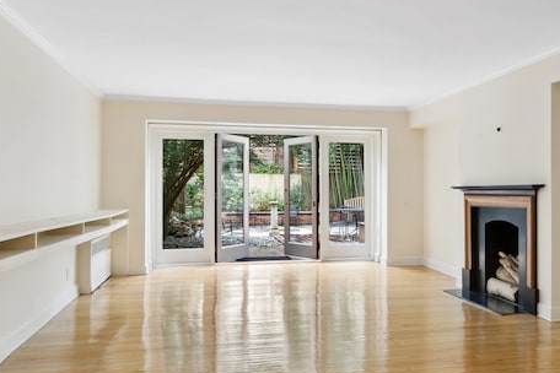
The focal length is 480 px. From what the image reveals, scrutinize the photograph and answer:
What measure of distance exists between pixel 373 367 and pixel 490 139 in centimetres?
297

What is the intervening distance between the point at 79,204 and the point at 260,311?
235cm

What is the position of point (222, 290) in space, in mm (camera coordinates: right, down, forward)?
(-640, 1186, 5529)

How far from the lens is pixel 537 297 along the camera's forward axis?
415cm

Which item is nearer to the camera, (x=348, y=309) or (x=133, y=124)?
(x=348, y=309)

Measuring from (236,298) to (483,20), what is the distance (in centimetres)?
353

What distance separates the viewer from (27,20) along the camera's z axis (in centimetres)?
367

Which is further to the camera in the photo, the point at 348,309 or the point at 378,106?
the point at 378,106

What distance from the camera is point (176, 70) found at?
16.4 ft

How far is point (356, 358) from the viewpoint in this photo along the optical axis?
3.20m

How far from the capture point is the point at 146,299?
16.7 ft

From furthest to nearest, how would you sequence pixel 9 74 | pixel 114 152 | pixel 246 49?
pixel 114 152 > pixel 246 49 > pixel 9 74

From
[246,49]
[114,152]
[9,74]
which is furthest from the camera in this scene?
[114,152]

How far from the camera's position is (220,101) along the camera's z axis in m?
6.63

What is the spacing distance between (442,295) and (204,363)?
2.94m

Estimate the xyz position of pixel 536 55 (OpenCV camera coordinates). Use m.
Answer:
(2.31, -1.18, 4.12)

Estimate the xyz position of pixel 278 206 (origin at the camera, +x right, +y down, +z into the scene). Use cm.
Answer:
(-2, 40, 933)

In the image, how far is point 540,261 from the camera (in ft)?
13.6

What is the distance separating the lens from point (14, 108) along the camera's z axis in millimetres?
3614

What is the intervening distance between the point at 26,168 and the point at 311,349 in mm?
2533

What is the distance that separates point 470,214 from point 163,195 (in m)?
4.30

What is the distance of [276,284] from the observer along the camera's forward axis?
19.1ft

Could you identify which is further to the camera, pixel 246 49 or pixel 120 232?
pixel 120 232
